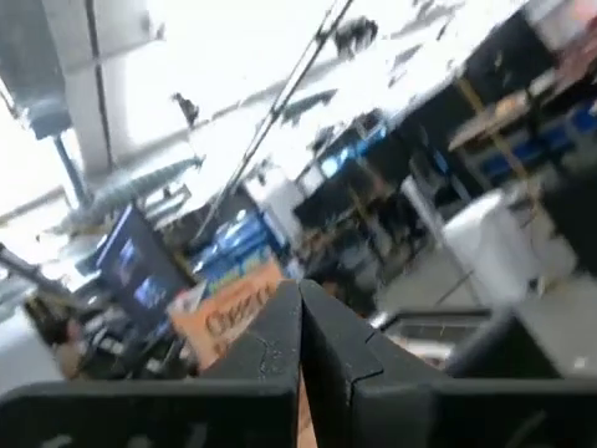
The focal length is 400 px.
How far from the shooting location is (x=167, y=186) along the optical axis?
4774 mm

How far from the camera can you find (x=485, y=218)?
2702 millimetres

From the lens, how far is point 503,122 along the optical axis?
129.93 inches

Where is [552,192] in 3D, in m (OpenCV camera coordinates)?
(1.314, -0.164, 2.199)

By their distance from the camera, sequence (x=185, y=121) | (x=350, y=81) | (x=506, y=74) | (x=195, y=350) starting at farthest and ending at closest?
(x=350, y=81)
(x=185, y=121)
(x=506, y=74)
(x=195, y=350)

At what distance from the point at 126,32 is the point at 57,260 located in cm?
291.2

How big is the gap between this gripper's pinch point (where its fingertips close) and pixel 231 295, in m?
0.631

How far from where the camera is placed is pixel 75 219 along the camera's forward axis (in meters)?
4.307

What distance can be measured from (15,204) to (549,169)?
16.222 ft

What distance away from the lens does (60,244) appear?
4.440 metres

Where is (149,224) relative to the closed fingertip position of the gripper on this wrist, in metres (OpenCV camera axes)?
(-0.463, -0.017, 1.103)

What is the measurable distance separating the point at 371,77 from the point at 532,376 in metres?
5.002

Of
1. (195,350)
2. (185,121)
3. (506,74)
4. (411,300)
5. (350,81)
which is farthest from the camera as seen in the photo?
(350,81)

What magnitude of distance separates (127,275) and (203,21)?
261.8 cm

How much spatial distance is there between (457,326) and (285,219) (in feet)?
15.800

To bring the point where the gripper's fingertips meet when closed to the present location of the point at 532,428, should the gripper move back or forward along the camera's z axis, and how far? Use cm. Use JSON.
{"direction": "back", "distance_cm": 7.2}

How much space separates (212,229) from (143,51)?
2423 millimetres

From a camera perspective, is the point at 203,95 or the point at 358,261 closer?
the point at 203,95

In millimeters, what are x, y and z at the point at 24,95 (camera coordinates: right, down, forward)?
(-1699, -799, 2337)

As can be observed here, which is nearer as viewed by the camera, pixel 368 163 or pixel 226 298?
pixel 226 298

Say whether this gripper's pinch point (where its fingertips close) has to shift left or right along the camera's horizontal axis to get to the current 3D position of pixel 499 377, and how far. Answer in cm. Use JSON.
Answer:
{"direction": "right", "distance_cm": 14.1}

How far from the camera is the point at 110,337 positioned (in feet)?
1.991

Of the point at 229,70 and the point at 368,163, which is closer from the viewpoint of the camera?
the point at 229,70

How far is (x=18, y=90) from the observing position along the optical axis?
2283 millimetres

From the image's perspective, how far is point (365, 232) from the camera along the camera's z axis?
5152 millimetres

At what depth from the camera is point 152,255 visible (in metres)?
1.256

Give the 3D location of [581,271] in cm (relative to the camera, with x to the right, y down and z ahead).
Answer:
(178.0, 30.4, 268.4)
